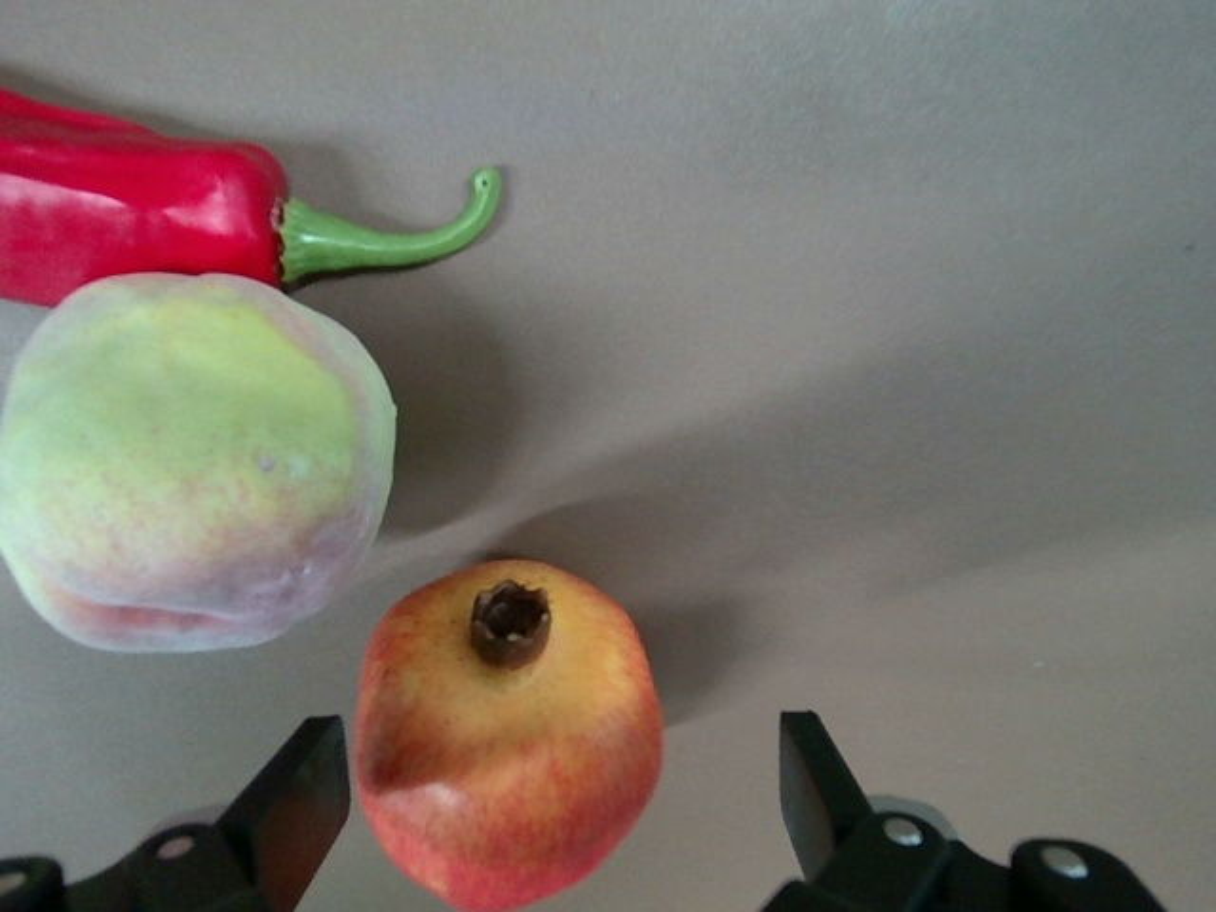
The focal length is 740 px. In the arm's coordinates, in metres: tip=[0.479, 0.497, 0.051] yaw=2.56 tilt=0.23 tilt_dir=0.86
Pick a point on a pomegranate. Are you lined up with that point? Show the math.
Pomegranate: pixel (510, 741)
Spot straight below the gripper: (563, 726)
Gap right in the image ≈ -0.008 m
Gap up in the image ≈ 0.014 m (as if seen from straight overhead; perspective puts the point's pixel below the landing spot)
Image right, in the arm's axes = (cos(yaw), sin(yaw)) = (cos(2.56), sin(2.56)) = (-0.836, 0.549)
Image up, in the arm's axes = (-sin(yaw), cos(yaw)) = (-0.549, -0.836)
Move = gap right × image right + gap up × image up = -0.008 × (-0.836, 0.549) + 0.014 × (-0.549, -0.836) = (-0.001, -0.016) m
New position = tip + move = (0.479, 0.497) + (-0.001, -0.016) = (0.478, 0.481) m
Length of the move = √((-0.001)² + (-0.016)²) = 0.016 m
Lined up (within 0.02 m)? 0.016 < 0.02, so yes
